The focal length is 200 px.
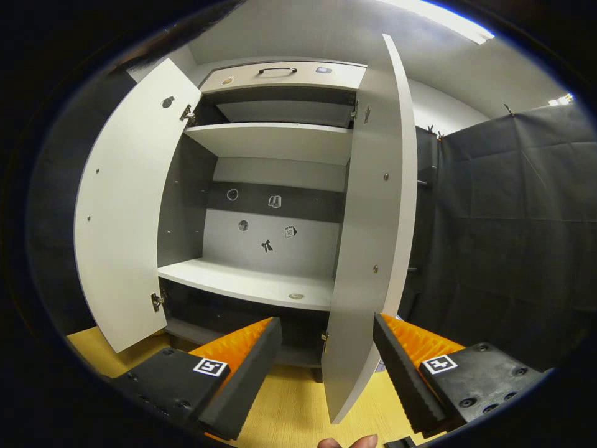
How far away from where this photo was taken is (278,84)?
42.3cm

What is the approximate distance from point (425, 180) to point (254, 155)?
0.958 m

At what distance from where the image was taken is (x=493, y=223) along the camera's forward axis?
0.566m

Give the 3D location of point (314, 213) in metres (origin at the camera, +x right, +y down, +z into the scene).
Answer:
(0.056, -0.042, 0.680)

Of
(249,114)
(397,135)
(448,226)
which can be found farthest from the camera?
(448,226)

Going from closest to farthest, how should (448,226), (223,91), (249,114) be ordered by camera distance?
1. (223,91)
2. (249,114)
3. (448,226)

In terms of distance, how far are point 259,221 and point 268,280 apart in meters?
0.246

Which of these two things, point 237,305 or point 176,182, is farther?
point 237,305

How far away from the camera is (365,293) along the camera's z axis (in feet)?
0.635

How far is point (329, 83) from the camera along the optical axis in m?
0.402

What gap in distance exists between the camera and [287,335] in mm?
560

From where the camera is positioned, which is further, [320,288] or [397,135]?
[320,288]

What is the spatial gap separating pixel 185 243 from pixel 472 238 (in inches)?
47.62

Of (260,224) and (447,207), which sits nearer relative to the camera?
(260,224)

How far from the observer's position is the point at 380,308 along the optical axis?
5.77 inches

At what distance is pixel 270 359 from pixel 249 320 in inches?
23.62

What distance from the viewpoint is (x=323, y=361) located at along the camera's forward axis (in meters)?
0.392

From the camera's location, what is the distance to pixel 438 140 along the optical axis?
3.285 feet

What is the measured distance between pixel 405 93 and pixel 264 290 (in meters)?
0.513

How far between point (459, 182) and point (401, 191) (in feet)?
3.482

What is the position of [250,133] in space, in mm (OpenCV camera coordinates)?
(-138, -279, 483)

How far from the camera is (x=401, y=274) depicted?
0.140 meters

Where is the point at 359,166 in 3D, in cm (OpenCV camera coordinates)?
(10.1, -11.1, 31.0)
